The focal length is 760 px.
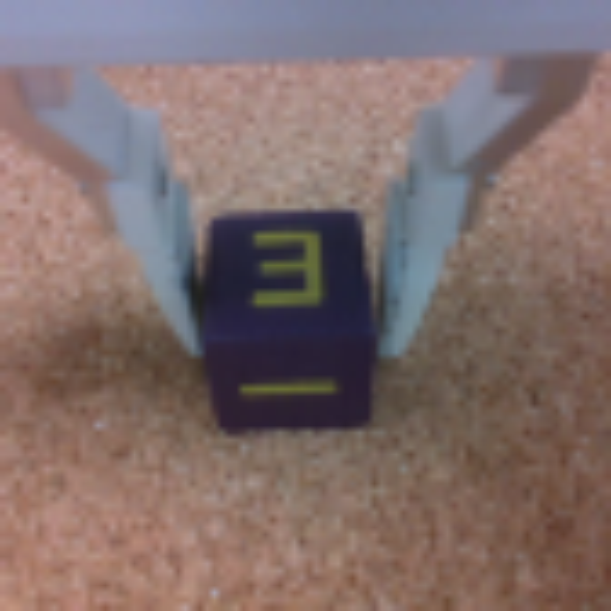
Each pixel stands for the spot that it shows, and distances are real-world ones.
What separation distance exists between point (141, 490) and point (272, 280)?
5.5cm

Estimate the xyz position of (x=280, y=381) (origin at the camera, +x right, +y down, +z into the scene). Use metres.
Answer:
(-0.007, 0.016, 0.160)

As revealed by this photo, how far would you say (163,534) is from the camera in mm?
160

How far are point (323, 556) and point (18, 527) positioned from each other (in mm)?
64

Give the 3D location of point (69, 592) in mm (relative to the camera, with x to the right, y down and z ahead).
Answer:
(-48, 57, 152)

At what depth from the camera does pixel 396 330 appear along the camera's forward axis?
6.89 inches

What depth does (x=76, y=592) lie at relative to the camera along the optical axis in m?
0.152

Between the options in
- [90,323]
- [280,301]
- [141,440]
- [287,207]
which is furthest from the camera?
[287,207]

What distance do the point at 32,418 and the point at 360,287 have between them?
0.084 meters

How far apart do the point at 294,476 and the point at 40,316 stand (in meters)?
0.082

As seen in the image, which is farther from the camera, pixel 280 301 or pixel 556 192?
pixel 556 192

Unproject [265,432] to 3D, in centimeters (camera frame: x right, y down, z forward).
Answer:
(-1.1, 2.9, 17.5)

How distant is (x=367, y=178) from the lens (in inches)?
9.15

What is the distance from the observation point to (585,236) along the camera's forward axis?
213 mm

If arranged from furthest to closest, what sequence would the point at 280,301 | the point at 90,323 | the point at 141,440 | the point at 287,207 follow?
the point at 287,207
the point at 90,323
the point at 141,440
the point at 280,301

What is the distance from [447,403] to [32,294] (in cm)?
11.2

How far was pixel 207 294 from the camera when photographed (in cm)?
15.6

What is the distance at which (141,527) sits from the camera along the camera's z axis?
161mm

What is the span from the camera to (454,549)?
0.511 ft

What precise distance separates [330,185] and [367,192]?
0.011 m

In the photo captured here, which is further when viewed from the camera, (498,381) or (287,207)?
(287,207)

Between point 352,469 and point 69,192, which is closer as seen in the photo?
point 352,469

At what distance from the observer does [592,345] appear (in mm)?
188
